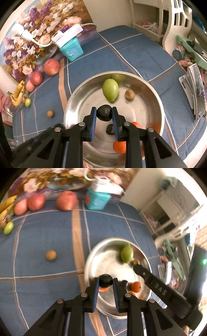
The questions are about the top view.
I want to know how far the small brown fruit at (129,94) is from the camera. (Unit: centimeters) 17 cm
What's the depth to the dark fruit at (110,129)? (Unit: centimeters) 15 cm
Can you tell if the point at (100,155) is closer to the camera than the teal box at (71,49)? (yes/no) yes
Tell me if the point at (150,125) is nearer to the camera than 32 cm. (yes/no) yes
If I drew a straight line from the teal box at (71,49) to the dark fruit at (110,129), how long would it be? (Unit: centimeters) 30 cm
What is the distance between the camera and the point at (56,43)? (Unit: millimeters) 216 mm
